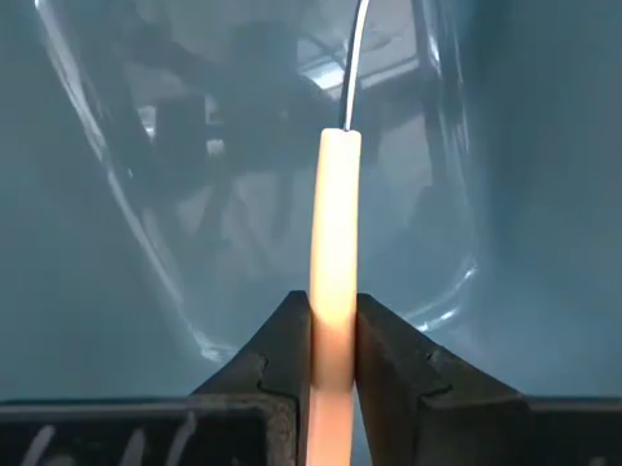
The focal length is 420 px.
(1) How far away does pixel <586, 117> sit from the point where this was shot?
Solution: about 133 millimetres
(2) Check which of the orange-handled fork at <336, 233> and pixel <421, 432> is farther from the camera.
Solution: the orange-handled fork at <336, 233>
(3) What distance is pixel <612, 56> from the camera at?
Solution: about 118 millimetres
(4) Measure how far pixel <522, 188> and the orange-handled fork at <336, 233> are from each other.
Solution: about 117 millimetres
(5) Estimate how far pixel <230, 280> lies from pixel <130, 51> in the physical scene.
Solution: about 103 millimetres
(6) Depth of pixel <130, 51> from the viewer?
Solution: about 151 millimetres
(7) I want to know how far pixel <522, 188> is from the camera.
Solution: about 172 millimetres
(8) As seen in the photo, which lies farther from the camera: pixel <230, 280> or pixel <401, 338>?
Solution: pixel <230, 280>
